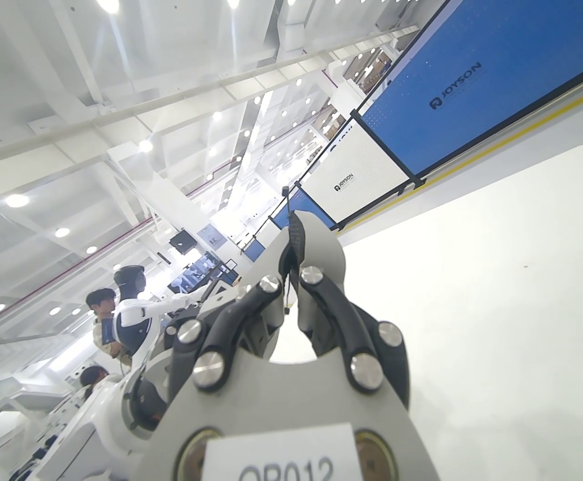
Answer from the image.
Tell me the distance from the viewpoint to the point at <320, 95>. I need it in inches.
339.4 inches
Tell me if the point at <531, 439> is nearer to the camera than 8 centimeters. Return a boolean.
False
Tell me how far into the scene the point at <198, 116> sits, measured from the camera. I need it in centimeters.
567.4 centimeters
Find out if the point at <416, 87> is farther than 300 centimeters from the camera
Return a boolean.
False
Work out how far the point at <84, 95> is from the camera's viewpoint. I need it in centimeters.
443.9 centimeters
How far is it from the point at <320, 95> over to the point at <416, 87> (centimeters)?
808.3 centimeters
